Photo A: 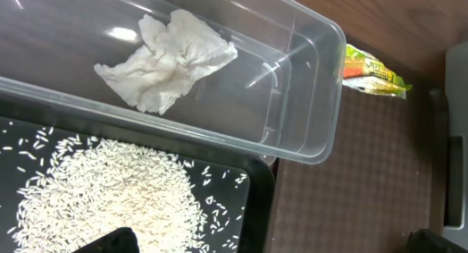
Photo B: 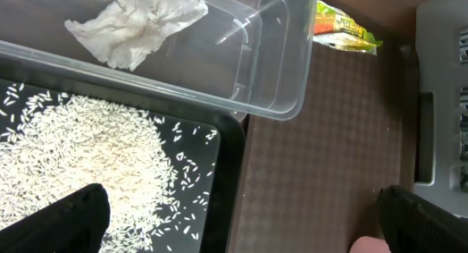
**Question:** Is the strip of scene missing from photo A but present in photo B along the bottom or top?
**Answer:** bottom

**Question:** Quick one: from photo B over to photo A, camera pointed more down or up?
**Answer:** up

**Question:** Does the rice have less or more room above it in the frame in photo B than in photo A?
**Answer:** less

